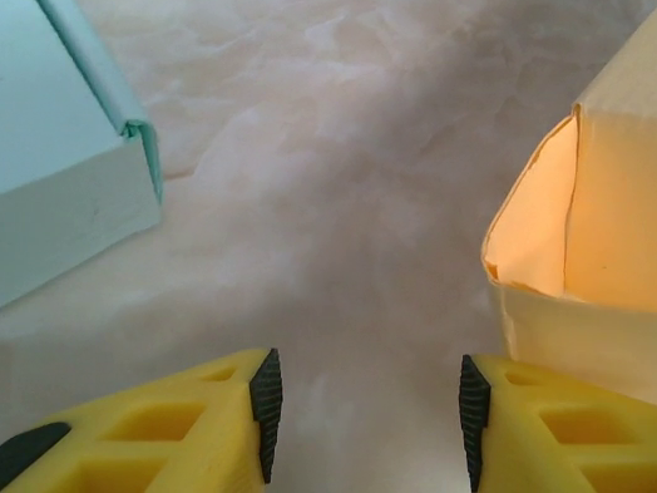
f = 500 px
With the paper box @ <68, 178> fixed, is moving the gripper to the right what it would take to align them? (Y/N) N.
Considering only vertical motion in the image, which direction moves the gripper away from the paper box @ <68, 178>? Down.
